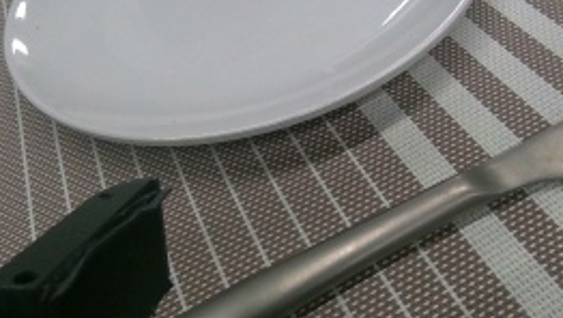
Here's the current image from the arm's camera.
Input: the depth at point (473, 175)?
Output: 12.6 centimeters
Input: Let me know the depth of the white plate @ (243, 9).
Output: 19.8 centimeters
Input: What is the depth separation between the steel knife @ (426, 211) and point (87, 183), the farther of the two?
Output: 4.4 centimeters
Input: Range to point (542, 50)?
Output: 15.5 centimeters
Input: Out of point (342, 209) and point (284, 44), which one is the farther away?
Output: point (284, 44)
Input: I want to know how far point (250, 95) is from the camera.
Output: 16.3 centimeters
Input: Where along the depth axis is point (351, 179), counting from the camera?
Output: 14.2 centimeters
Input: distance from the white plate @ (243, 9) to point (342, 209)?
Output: 10.4 centimeters
